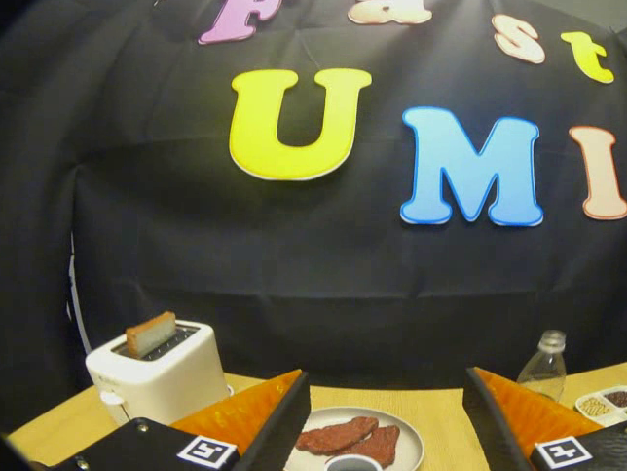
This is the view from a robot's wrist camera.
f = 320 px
The straight-line distance between the toaster near (157, 371) and the divided tray near (623, 406) is 26.6 in.
From the viewpoint of this photo, pixel (441, 14) is 25.5 in away.
Measured from the camera, the closer of pixel (290, 354) and the toaster near (157, 371) is the toaster near (157, 371).
The depth of the divided tray near (623, 406) is 9.7 in.
Along the camera's viewing axis, pixel (565, 265) is 21.8 in out.
From pixel (314, 322) to pixel (495, 295) it is 14.9 in.
